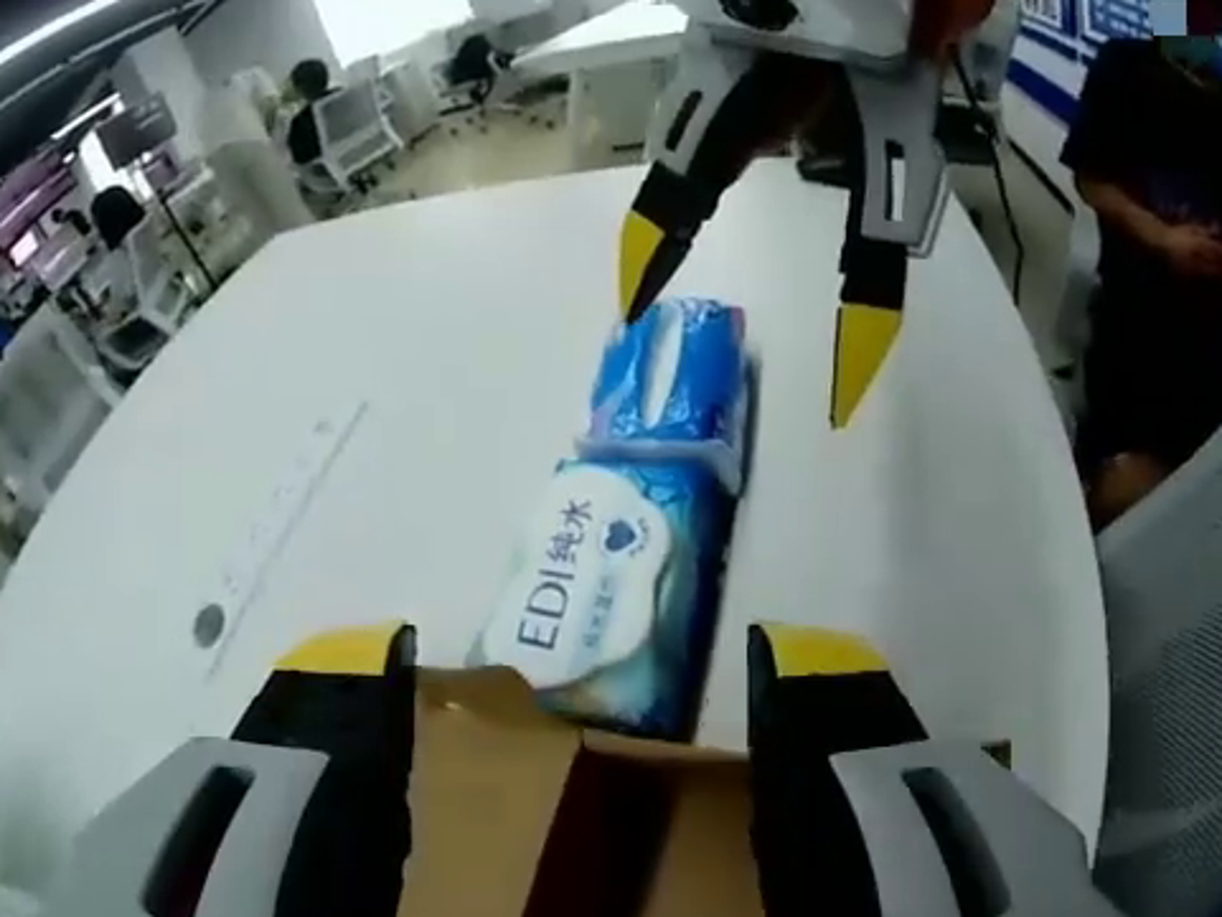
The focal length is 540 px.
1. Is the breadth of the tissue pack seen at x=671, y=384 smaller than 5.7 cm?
No
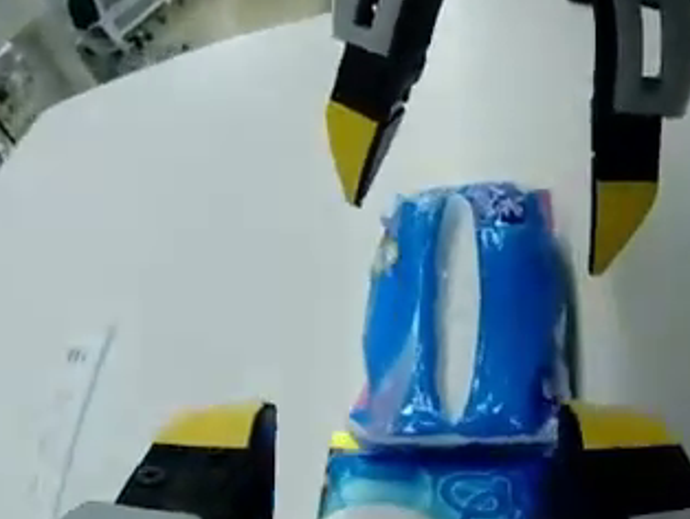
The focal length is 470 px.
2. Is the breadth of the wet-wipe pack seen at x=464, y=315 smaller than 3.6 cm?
No
